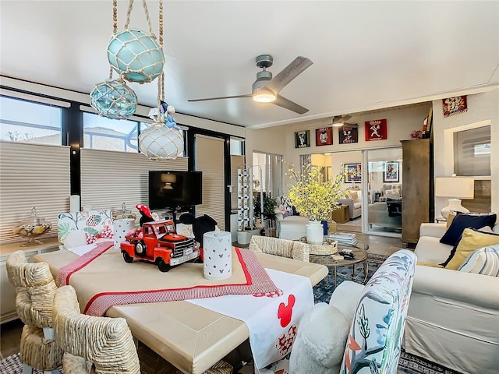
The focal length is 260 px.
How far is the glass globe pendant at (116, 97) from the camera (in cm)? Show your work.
Endpoints: (90, 99), (137, 99)
Physical span ≈ 26.7 cm
Apparent span = 137 − 90 = 47 px
Depth = focal length × physical span / apparent span = 260 × 26.7 / 47 = 147.7 cm
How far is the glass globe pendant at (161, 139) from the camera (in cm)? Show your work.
Endpoints: (138, 141), (183, 141)
Physical span ≈ 25.9 cm
Apparent span = 183 − 138 = 45 px
Depth = focal length × physical span / apparent span = 260 × 25.9 / 45 = 149.6 cm
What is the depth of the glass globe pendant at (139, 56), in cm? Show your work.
Endpoints: (107, 56), (164, 56)
Physical span ≈ 23.7 cm
Apparent span = 164 − 107 = 57 px
Depth = focal length × physical span / apparent span = 260 × 23.7 / 57 = 108.1 cm
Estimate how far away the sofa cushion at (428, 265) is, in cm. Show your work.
Endpoints: (416, 263), (443, 266)
Physical span ≈ 20.9 cm
Apparent span = √((443 − 416)² + (266 − 263)²) = 27 px
Depth = focal length × physical span / apparent span = 260 × 20.9 / 27 = 201.3 cm
